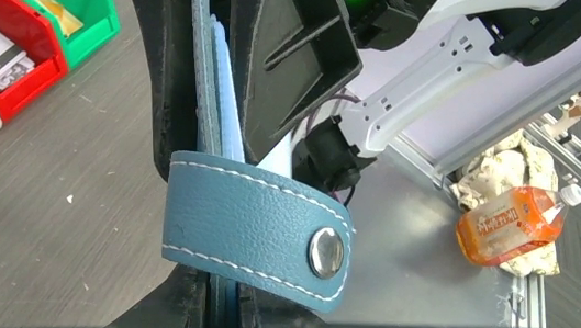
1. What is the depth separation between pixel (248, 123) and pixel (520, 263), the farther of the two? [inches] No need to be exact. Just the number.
31
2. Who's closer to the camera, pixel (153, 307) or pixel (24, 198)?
pixel (153, 307)
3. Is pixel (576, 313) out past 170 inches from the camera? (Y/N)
N
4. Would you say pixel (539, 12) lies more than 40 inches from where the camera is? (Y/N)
N
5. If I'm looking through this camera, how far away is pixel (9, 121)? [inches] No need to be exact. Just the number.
21
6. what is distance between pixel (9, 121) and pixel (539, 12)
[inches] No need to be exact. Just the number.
22
